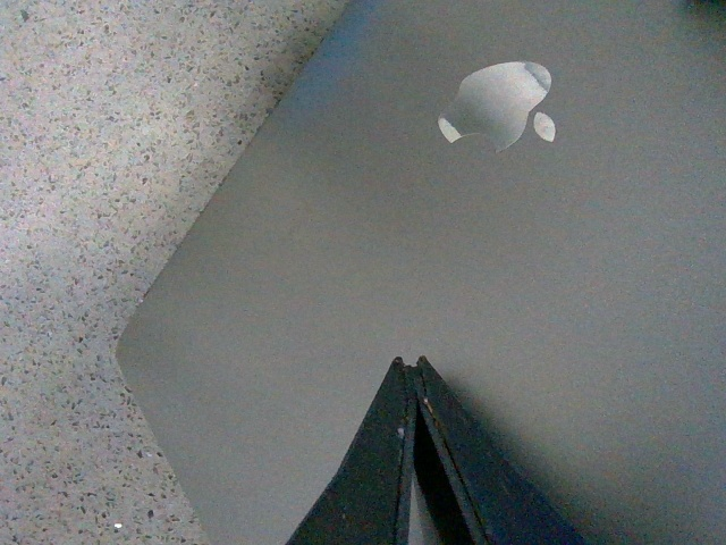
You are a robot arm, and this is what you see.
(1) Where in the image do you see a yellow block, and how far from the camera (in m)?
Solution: Can't see any yellow block
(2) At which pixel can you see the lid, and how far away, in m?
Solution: (x=342, y=261), 0.119 meters
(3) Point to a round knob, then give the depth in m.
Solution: Not in this picture
